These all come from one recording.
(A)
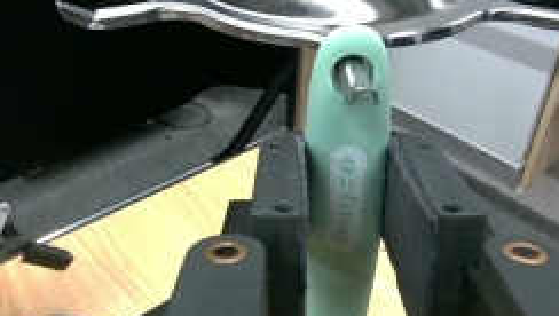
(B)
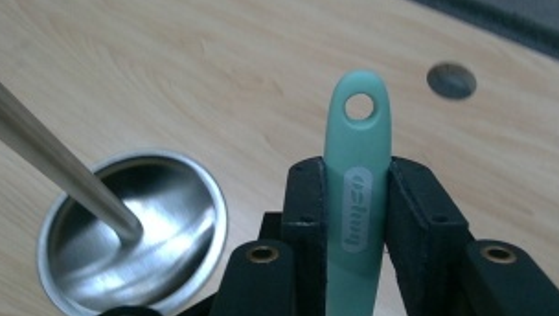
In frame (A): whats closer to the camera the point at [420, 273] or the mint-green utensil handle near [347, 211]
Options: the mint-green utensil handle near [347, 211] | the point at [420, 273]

the point at [420, 273]

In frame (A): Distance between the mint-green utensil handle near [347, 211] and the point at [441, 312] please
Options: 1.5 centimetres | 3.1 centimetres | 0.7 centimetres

3.1 centimetres

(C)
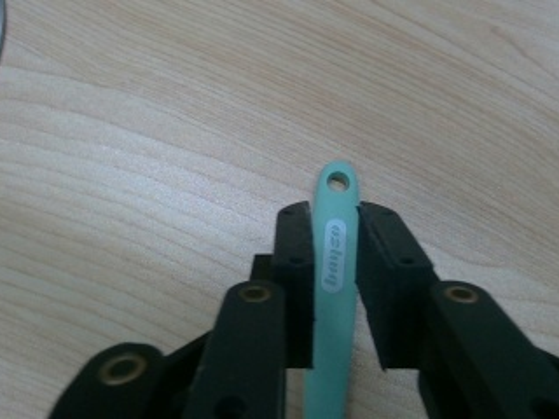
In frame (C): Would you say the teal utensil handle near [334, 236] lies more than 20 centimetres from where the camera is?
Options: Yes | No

No

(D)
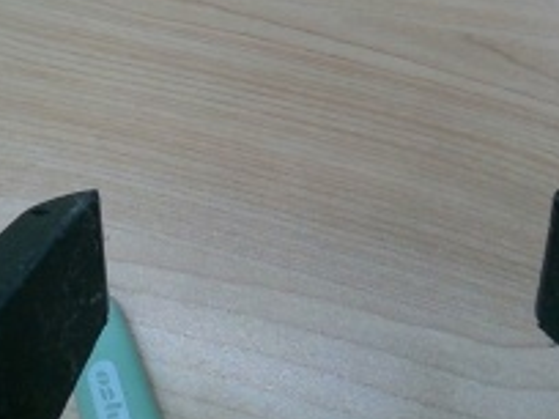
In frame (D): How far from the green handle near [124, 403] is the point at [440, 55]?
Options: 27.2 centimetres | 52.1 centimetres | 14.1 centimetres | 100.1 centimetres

14.1 centimetres

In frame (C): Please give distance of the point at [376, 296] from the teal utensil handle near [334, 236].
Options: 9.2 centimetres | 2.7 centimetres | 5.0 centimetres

2.7 centimetres

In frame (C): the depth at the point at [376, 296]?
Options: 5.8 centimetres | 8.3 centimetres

8.3 centimetres

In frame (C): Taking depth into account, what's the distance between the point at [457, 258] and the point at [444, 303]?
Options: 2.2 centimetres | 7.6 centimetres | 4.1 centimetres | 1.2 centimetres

7.6 centimetres

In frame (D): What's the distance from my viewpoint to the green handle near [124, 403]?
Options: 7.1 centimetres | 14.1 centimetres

14.1 centimetres

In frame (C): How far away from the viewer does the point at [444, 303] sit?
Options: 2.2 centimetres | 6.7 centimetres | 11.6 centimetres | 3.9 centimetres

6.7 centimetres

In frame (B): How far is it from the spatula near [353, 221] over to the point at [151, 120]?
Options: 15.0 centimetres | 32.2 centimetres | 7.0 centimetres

32.2 centimetres

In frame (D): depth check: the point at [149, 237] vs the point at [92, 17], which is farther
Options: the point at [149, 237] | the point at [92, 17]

the point at [92, 17]

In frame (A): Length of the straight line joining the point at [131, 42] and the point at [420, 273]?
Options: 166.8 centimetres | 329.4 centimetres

166.8 centimetres

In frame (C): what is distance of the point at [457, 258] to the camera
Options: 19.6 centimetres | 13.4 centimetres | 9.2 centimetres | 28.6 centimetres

13.4 centimetres

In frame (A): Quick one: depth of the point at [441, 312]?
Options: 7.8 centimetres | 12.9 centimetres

7.8 centimetres

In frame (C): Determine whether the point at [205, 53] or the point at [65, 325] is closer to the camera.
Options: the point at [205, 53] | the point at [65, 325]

the point at [65, 325]

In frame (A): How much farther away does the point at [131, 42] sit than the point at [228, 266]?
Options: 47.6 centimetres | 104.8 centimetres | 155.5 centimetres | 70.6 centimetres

155.5 centimetres

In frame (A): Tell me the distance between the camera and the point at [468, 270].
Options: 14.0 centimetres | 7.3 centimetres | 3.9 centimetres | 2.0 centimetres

7.3 centimetres

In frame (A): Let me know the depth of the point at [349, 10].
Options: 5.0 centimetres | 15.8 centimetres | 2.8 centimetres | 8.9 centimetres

8.9 centimetres

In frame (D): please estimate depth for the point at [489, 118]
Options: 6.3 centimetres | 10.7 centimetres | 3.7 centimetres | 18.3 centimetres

18.3 centimetres

